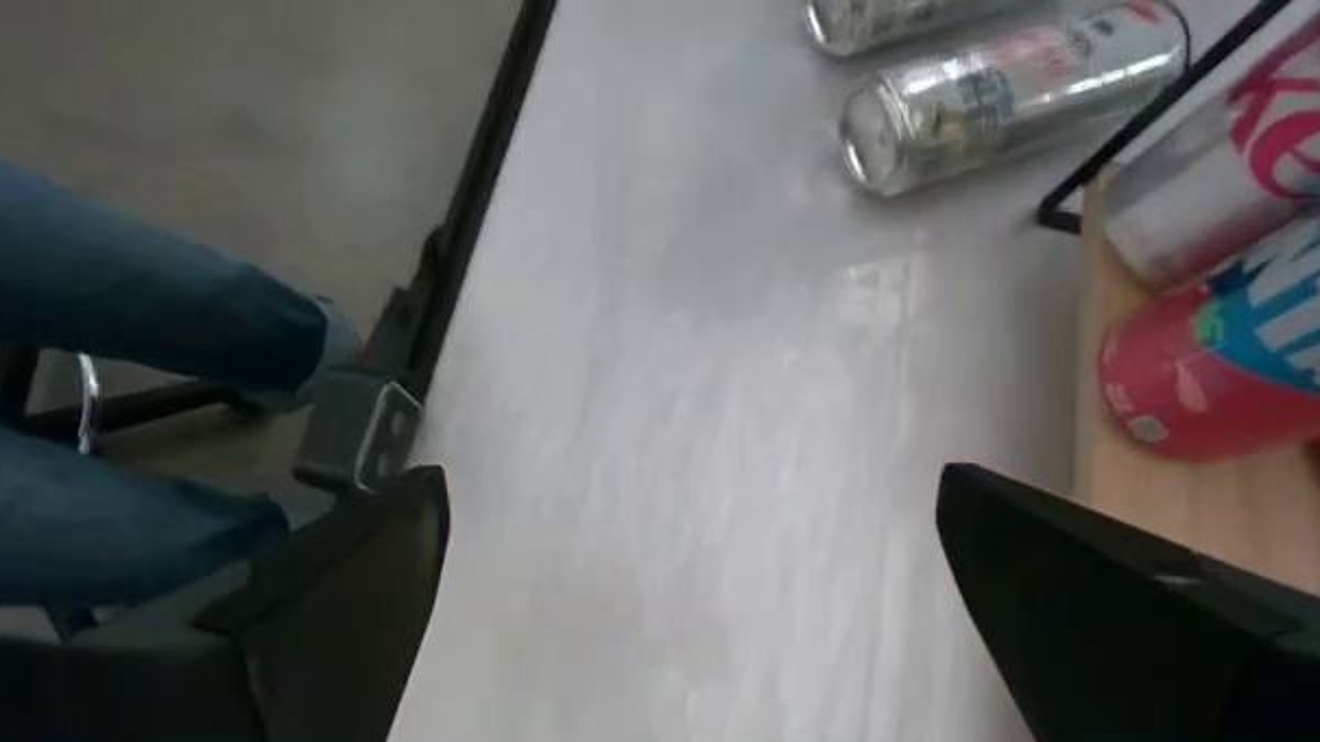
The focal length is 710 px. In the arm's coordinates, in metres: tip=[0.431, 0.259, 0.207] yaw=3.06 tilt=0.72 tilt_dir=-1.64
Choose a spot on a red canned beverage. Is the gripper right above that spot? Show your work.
Red canned beverage: pixel (1225, 182)
Spot straight below the gripper: (655, 605)
Error right in the image ≈ 0.196 m
Error up in the image ≈ 0.134 m
Image right, in the arm's axes = (cos(yaw), sin(yaw)) = (cos(3.06), sin(3.06)) = (-0.997, 0.082)
Image up, in the arm's axes = (-sin(yaw), cos(yaw)) = (-0.082, -0.997)
Move = error right × image right + error up × image up = 0.196 × (-0.997, 0.082) + 0.134 × (-0.082, -0.997) = (-0.206, -0.118) m
New position = tip + move = (0.431, 0.259) + (-0.206, -0.118) = (0.225, 0.141) m
Length of the move = √((-0.206)² + (-0.118)²) = 0.237 m
Lined up (within 0.02 m)? 0.237 ≥ 0.02, so no
